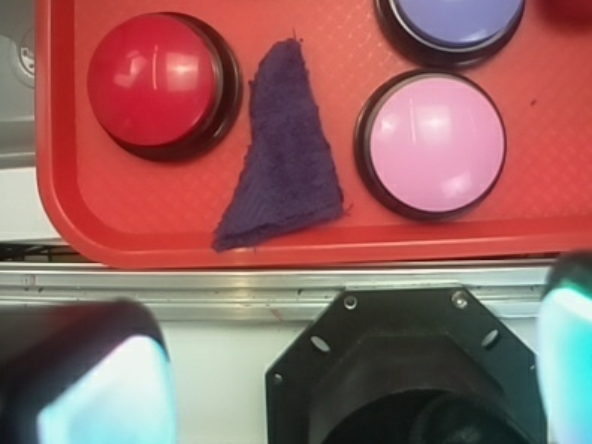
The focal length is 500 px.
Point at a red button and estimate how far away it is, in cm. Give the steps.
Pixel: (153, 78)
Edge pixels: (87, 87), (236, 87)
Span in the image = 236 - 87 = 149 px
True span ≈ 8.3 cm
Distance = focal length × true span / span in the image = 500 × 8.3 / 149 = 27.9 cm
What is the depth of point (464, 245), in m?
0.286
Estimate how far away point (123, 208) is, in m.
0.302
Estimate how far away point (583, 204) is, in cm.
30.4
